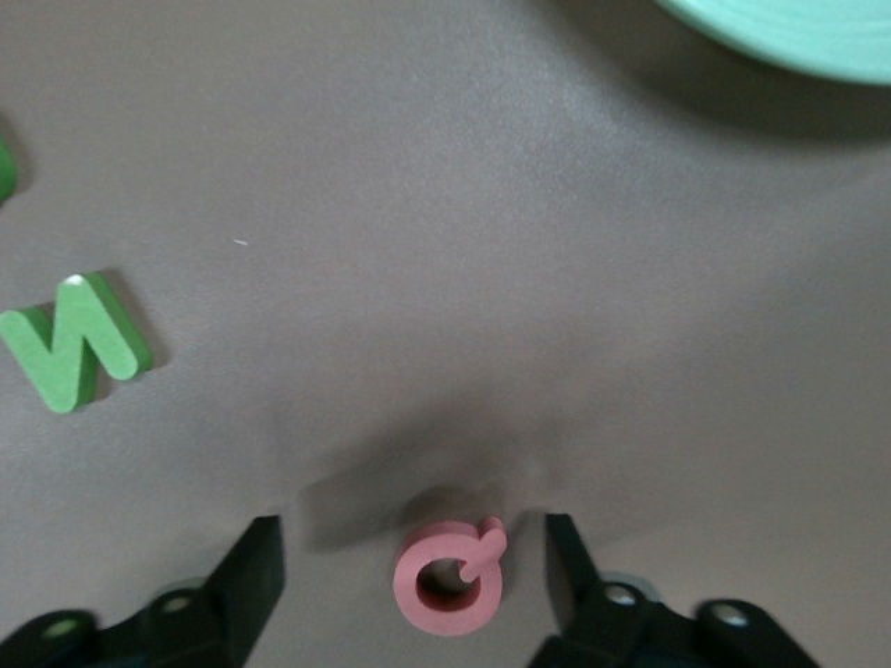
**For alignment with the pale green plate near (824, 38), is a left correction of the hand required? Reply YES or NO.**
NO.

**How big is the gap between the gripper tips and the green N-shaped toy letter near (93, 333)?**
About 10.7 cm from the green N-shaped toy letter near (93, 333).

